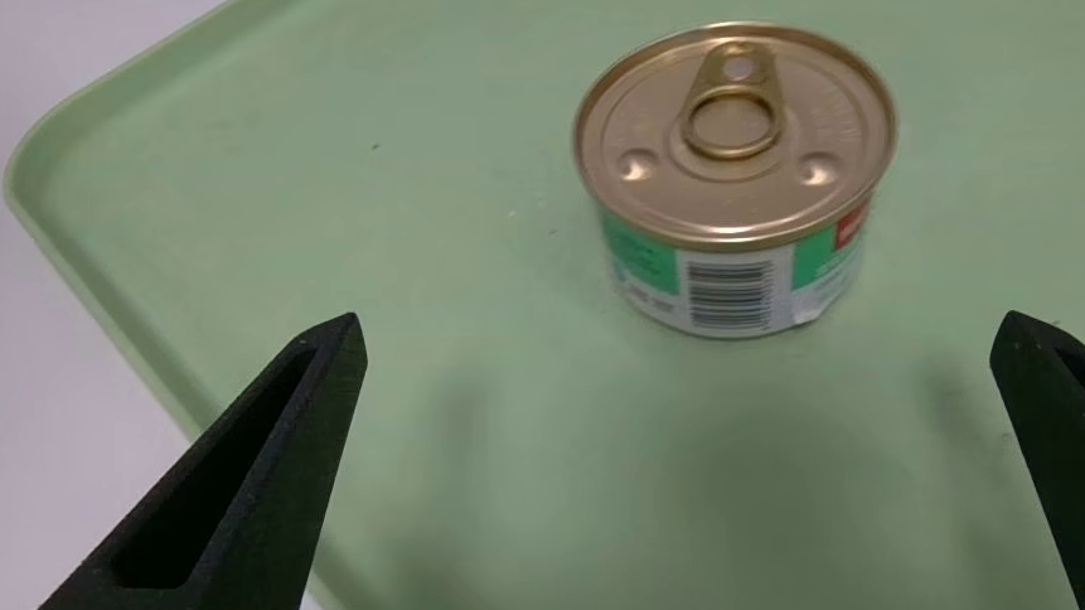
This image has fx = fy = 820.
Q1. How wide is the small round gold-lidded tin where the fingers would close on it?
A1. Roughly 6.2 cm.

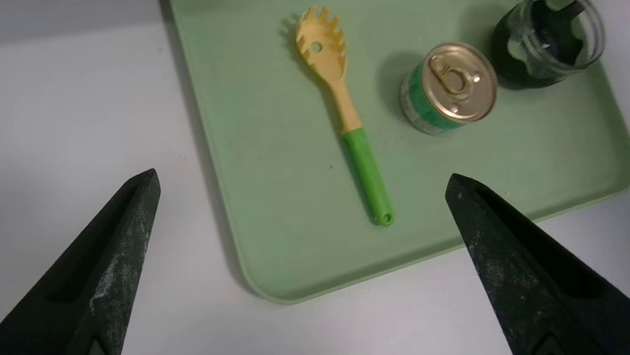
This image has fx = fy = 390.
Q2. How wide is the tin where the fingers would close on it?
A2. Roughly 7.5 cm.

